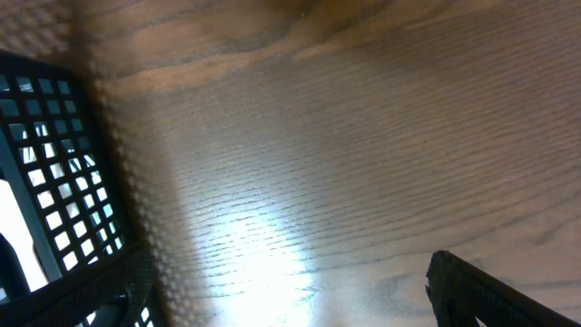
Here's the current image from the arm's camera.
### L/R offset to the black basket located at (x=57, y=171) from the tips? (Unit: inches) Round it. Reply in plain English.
Estimate: 5 inches to the left.

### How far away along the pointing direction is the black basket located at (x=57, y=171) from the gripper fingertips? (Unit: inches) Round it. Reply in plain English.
The black basket located at (x=57, y=171): 3 inches.

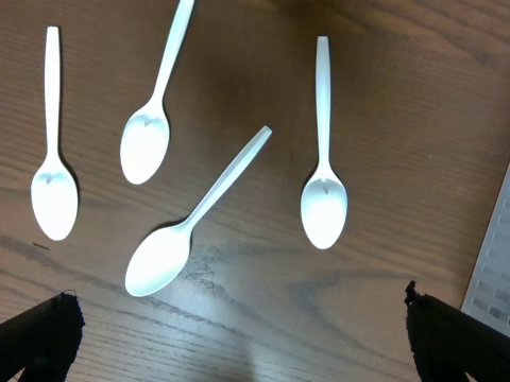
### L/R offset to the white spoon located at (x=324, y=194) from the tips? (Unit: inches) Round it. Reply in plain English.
Estimate: 3 inches to the right.

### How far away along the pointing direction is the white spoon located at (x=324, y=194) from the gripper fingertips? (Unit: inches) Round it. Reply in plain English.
The white spoon located at (x=324, y=194): 7 inches.

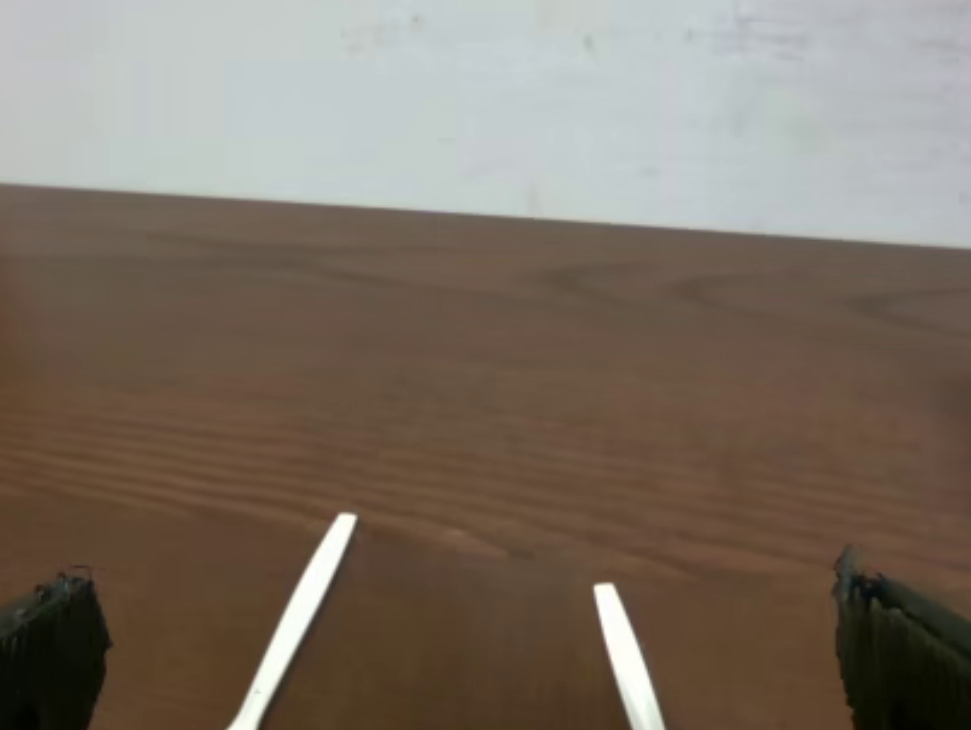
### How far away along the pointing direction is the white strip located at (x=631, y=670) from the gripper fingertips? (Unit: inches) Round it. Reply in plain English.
The white strip located at (x=631, y=670): 5 inches.

